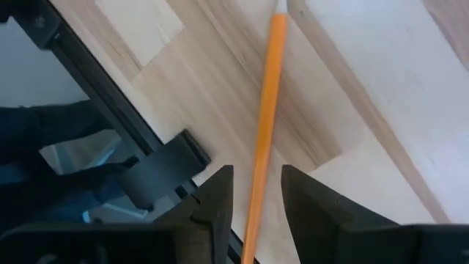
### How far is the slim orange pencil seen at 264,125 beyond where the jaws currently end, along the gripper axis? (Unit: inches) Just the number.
0.9

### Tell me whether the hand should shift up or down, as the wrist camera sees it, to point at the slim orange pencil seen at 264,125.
up

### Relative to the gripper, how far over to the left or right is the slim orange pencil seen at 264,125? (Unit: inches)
right: 0.2

